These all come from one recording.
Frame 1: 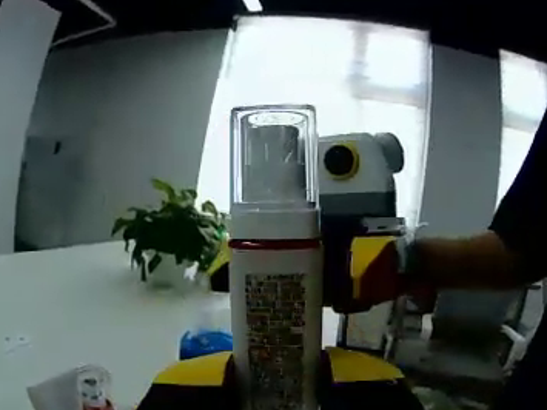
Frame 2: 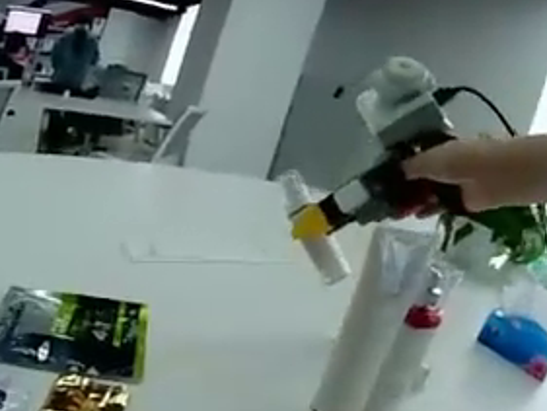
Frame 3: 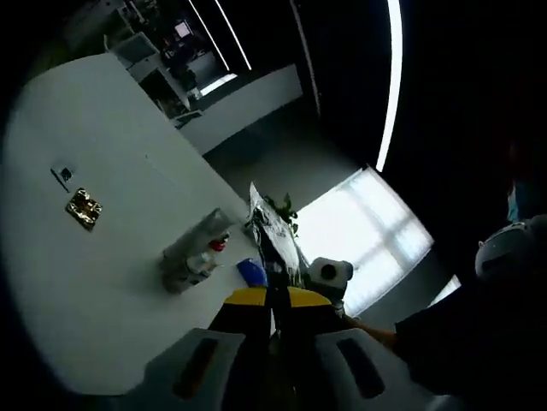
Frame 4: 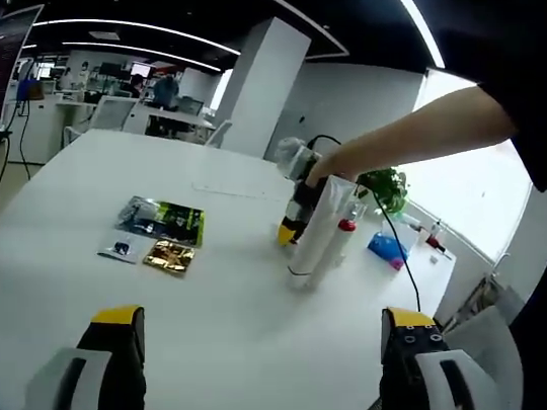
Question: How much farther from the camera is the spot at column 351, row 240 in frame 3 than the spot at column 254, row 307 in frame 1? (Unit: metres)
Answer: 2.36 m

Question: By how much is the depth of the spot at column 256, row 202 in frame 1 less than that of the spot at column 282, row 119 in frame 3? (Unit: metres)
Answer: 3.71 m

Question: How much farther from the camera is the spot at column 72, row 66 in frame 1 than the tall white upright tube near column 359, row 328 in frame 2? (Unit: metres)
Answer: 2.76 m

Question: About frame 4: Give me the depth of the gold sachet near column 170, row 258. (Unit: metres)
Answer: roughly 0.28 m

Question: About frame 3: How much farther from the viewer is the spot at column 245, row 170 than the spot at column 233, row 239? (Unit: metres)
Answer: roughly 2.54 m

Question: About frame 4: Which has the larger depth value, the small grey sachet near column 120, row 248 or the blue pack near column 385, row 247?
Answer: the blue pack

